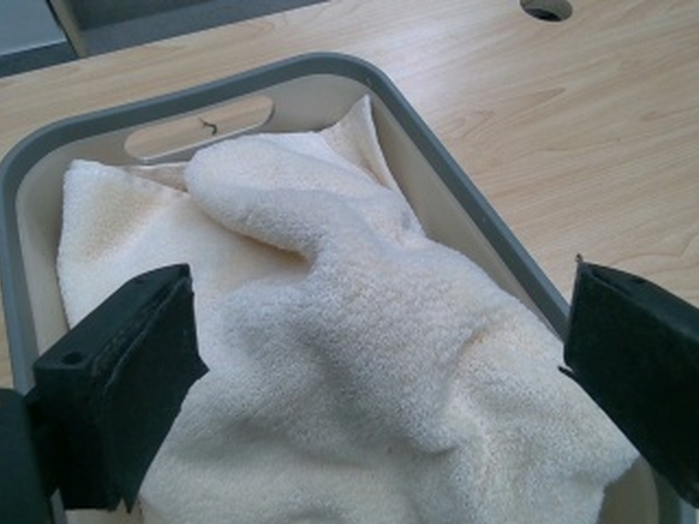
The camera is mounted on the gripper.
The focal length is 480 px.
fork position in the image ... Fork not found
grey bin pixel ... (479, 197)
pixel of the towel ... (361, 337)
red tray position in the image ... No red tray visible
